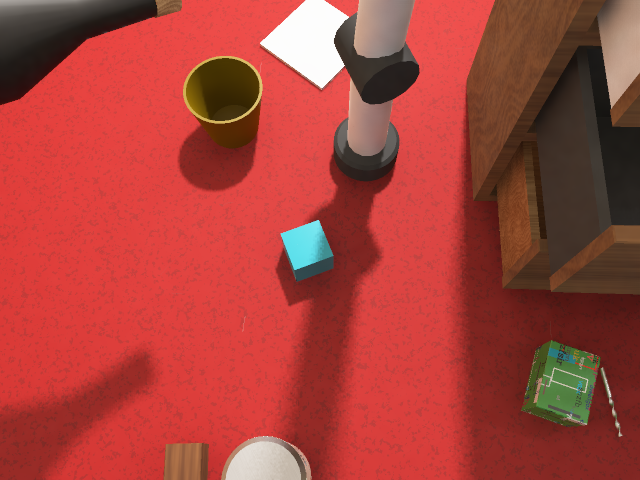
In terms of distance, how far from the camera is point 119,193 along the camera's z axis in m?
0.678

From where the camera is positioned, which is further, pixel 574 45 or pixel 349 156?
pixel 349 156

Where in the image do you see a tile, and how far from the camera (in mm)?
(309, 42), 739 mm

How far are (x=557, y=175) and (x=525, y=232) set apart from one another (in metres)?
0.089

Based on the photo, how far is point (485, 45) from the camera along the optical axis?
63.1cm

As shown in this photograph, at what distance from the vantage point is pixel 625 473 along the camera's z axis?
56.8 cm

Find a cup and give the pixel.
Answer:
(225, 99)

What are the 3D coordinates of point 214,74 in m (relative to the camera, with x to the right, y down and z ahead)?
(-0.117, -0.183, 0.665)

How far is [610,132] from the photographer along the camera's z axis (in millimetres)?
525

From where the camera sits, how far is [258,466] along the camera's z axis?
1.513 feet

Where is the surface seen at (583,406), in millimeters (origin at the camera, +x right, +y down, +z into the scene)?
(239, 151, 545)

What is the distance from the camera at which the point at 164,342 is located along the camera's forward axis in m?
0.618

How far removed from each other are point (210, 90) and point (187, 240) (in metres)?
0.172

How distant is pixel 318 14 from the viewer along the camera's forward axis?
29.67 inches

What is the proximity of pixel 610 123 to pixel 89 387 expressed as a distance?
1.815ft

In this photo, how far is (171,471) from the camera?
0.542m

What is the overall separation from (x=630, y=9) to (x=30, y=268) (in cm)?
60.1

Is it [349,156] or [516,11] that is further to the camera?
[349,156]
